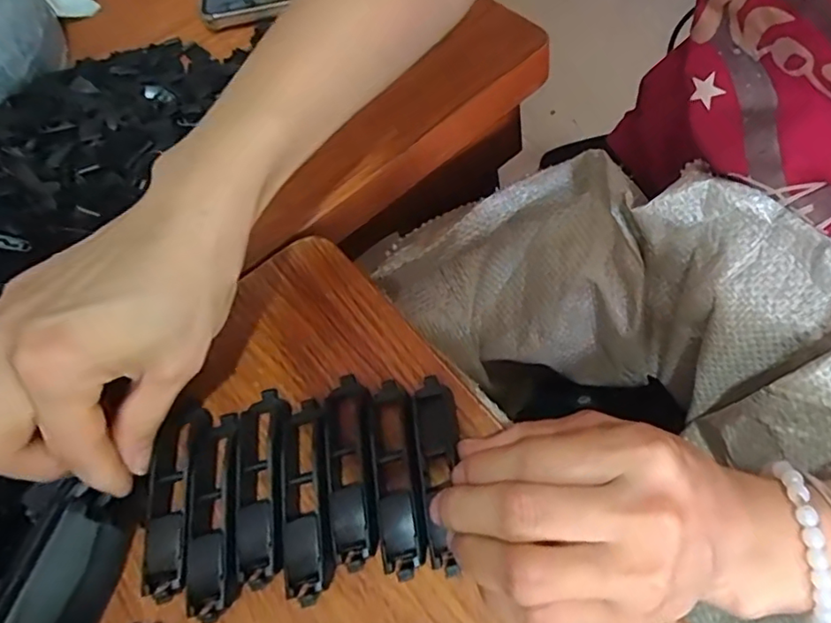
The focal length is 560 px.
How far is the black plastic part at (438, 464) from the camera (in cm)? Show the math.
Endpoints: (431, 376), (452, 576)
True size ≈ 8.3 cm
Size in the image = √((452 − 431)² + (576 − 376)²) = 201 px
Distance = focal length × true size / size in the image = 560 × 8.3 / 201 = 23.1 cm
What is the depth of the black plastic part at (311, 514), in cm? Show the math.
Endpoints: (295, 411), (310, 603)
True size ≈ 8.0 cm
Size in the image = √((310 − 295)² + (603 − 411)²) = 193 px
Distance = focal length × true size / size in the image = 560 × 8.0 / 193 = 23.2 cm
